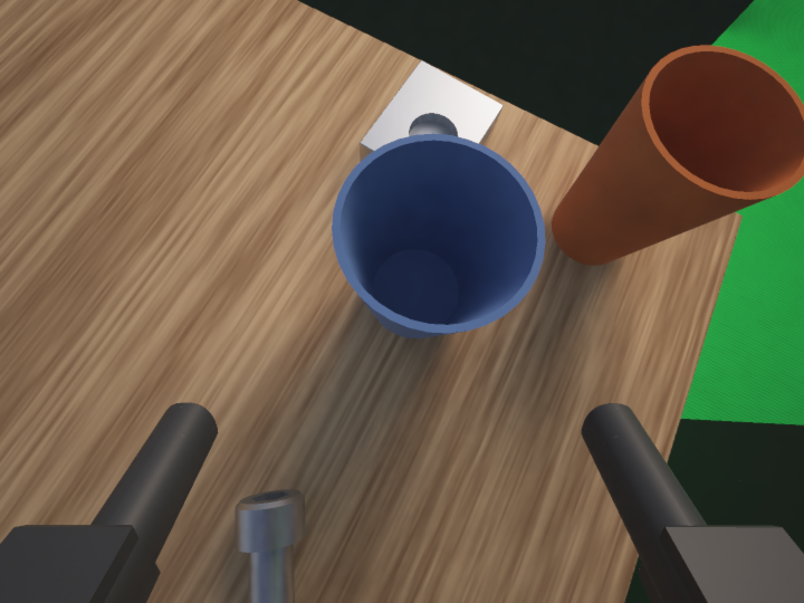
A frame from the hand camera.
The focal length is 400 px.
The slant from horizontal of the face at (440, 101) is 0°.
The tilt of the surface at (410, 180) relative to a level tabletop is 82°.
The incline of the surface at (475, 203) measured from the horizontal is 82°.
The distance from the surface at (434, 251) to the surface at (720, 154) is 14.4 centimeters.
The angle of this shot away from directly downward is 15°.
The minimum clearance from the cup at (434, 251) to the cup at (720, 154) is 4.5 centimeters.
